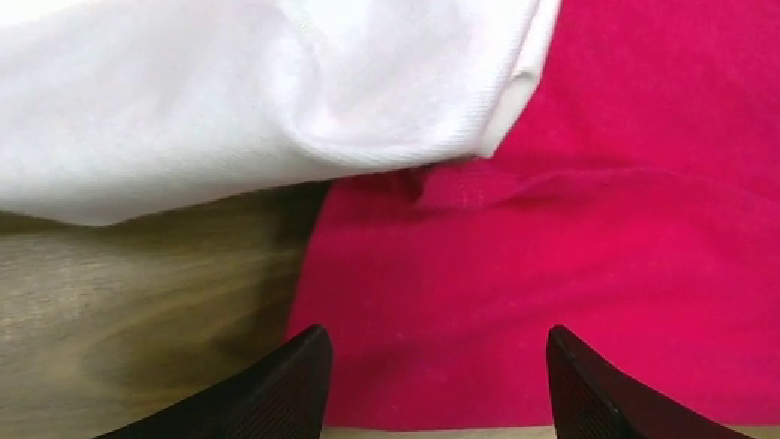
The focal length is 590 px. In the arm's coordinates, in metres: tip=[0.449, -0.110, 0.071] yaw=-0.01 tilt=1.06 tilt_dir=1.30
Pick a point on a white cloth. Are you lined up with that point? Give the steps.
White cloth: at (184, 51)
Going straight down, the gripper lands at: (377, 339)
Gap right in the picture: about -0.059 m
Gap up in the picture: about 0.041 m
Picture right, in the arm's axes = (cos(yaw), sin(yaw)) = (cos(-0.01), sin(-0.01)) = (1.000, -0.010)
Picture up, in the arm's axes = (-sin(yaw), cos(yaw)) = (0.010, 1.000)
Move = gap right * picture right + gap up * picture up = -0.059 * (1.000, -0.010) + 0.041 * (0.010, 1.000) = (-0.059, 0.042) m
Target = tip + move = (0.449, -0.110) + (-0.059, 0.042) = (0.390, -0.068) m
Distance to move = sqrt((-0.059)^2 + 0.042^2) = 0.072 m
Lined up (within 0.02 m)? 0.072 >= 0.02, so no
